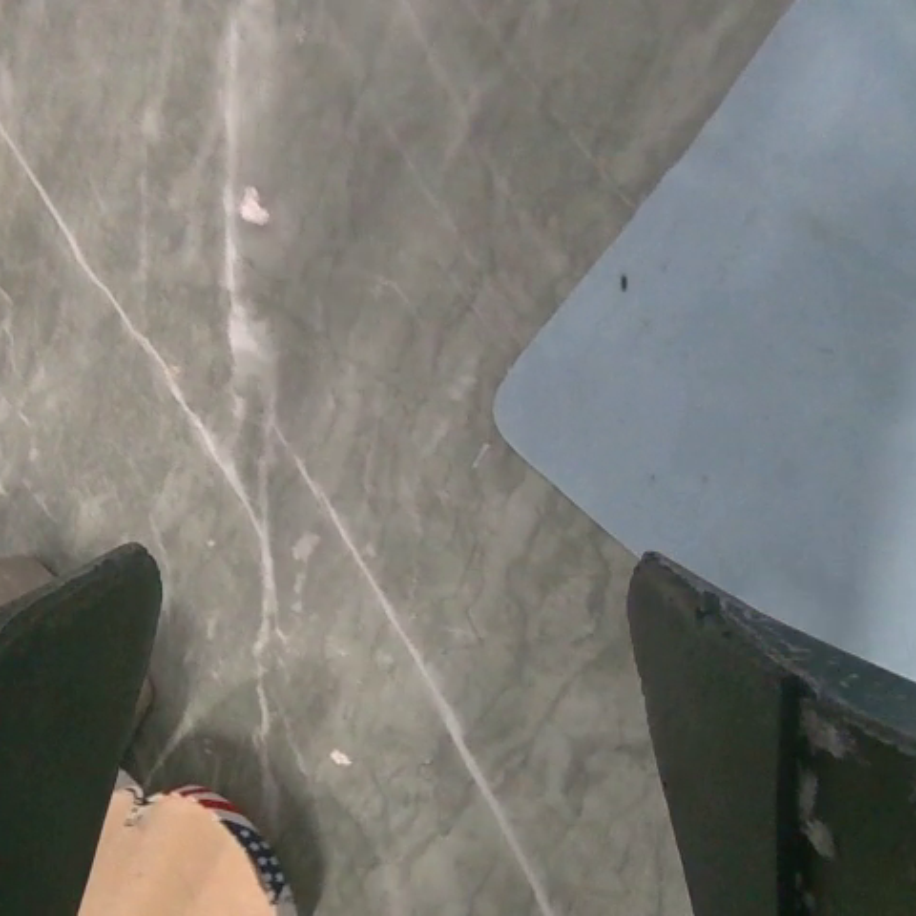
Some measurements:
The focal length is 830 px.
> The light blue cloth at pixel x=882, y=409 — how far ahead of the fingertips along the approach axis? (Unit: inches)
About 0.9 inches.
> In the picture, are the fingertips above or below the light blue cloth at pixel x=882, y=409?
In the picture, the fingertips are below the light blue cloth at pixel x=882, y=409.
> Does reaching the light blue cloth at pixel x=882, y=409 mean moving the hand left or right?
My answer: right.
